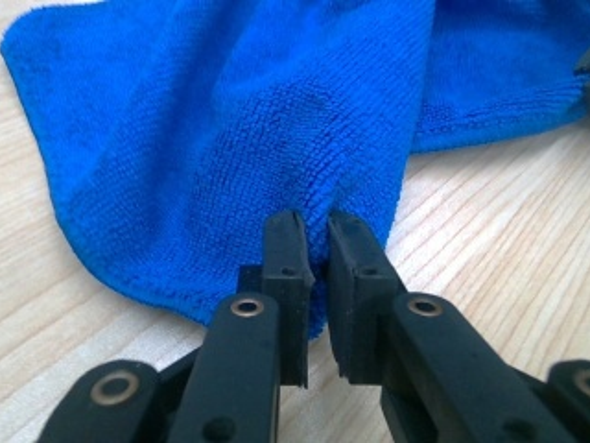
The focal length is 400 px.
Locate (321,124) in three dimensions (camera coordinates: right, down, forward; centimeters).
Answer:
(0.7, -2.7, 11.0)

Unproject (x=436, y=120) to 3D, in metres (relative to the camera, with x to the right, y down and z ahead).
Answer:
(0.055, -0.039, 0.160)

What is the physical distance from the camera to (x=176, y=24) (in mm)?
154

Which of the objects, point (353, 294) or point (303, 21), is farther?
point (303, 21)

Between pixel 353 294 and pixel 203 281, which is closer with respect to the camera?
pixel 353 294

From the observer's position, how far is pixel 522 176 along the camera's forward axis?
15.5 cm

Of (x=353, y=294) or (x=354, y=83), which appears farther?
(x=354, y=83)

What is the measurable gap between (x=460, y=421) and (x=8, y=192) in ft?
0.496

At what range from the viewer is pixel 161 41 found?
150 millimetres

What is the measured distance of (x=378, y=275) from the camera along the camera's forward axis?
0.248ft

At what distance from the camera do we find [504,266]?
134 mm

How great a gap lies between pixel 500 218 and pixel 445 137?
36 mm

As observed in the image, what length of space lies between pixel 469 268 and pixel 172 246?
0.093 m

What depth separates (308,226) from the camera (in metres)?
0.099

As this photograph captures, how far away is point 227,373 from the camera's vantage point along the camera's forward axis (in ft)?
0.183

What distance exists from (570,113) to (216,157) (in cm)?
14.3

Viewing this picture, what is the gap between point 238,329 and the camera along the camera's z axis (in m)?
0.065

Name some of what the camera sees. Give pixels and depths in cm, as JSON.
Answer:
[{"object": "blue cloth", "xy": [229, 139], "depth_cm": 11.3}]
